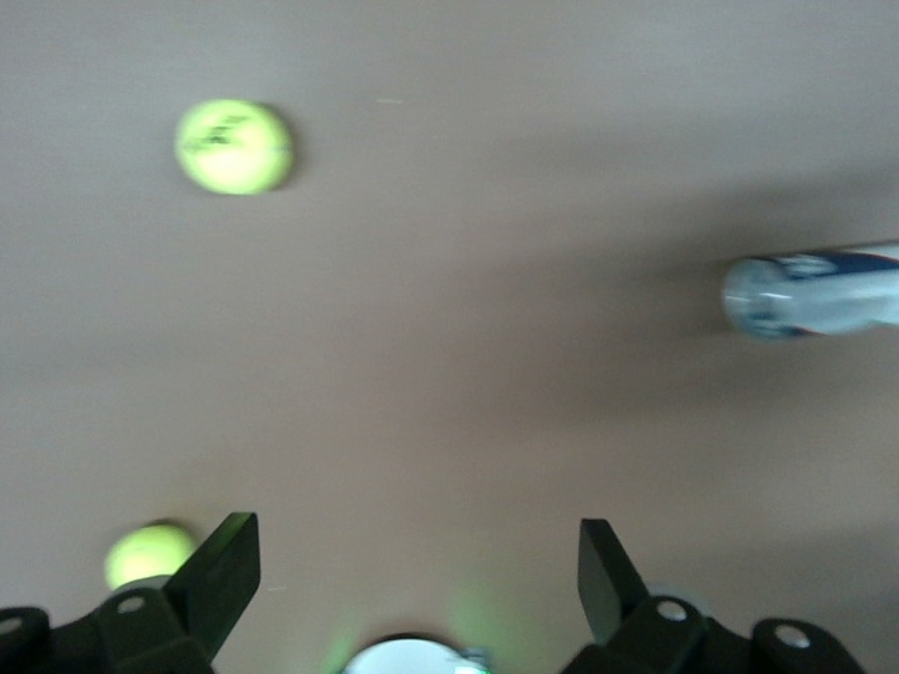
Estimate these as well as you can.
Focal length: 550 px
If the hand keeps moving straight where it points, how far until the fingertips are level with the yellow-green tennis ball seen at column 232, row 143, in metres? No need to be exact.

Roughly 0.24 metres

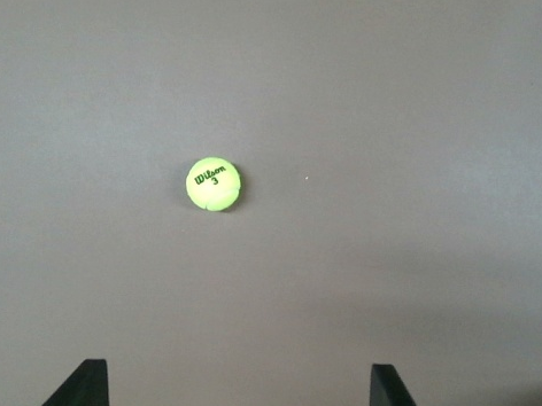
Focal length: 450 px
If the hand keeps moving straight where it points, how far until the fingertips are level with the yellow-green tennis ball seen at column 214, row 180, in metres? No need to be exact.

Roughly 0.39 metres

